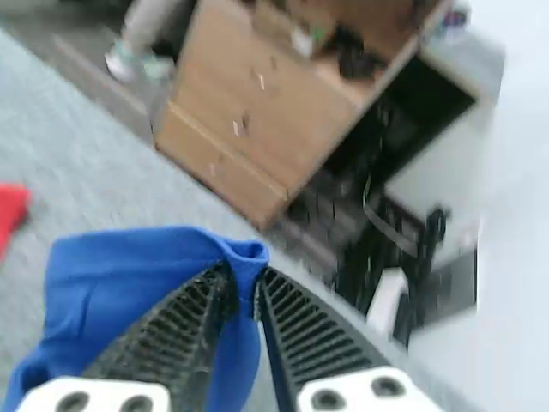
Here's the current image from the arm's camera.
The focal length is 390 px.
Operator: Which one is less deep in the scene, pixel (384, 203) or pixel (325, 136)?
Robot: Pixel (325, 136)
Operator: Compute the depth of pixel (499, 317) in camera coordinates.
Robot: 84.5 cm
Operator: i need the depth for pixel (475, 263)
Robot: 106.6 cm
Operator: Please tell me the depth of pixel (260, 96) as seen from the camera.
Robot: 107.7 cm
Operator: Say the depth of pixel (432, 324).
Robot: 102.3 cm
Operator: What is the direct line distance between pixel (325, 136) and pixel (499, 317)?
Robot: 58.4 cm
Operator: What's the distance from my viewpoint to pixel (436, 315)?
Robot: 103.7 cm
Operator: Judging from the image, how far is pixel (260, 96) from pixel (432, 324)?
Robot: 76.3 cm
